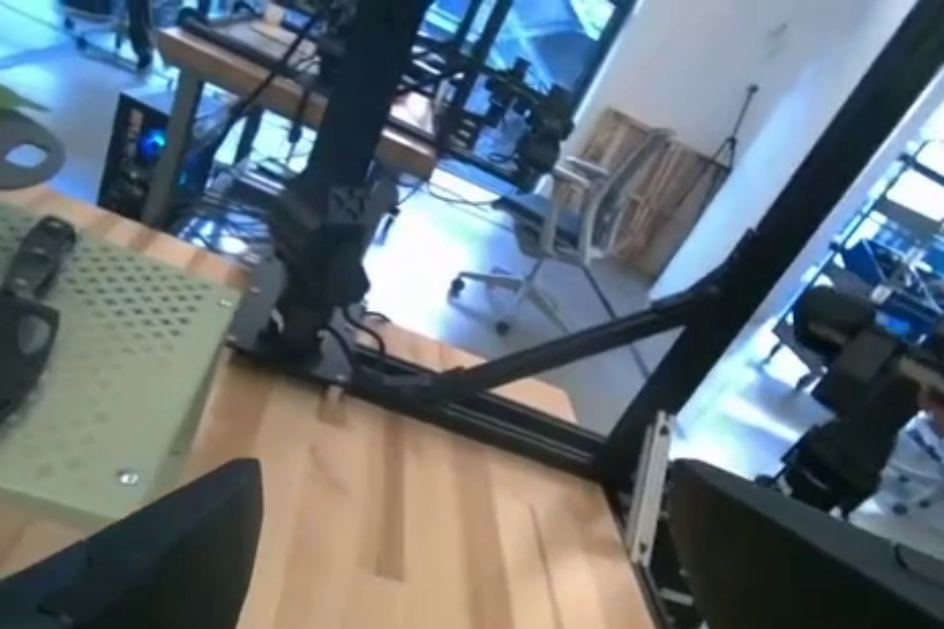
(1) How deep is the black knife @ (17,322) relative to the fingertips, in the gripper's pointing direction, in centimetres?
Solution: 18.9 cm
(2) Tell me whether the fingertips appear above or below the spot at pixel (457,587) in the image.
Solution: above
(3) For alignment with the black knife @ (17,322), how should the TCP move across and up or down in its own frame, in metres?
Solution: 0.192 m to the left, 0.024 m down
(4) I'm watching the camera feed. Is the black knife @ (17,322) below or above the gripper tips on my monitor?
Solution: above
